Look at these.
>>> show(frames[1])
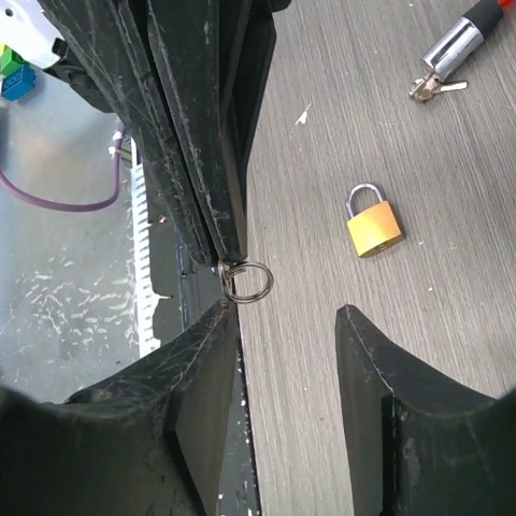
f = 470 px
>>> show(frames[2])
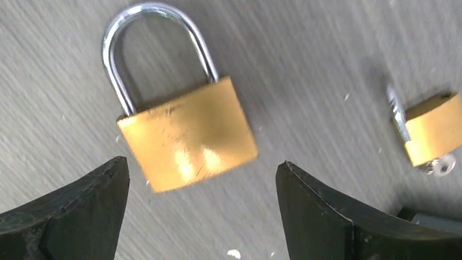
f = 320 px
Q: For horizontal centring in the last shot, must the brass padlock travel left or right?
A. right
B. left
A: B
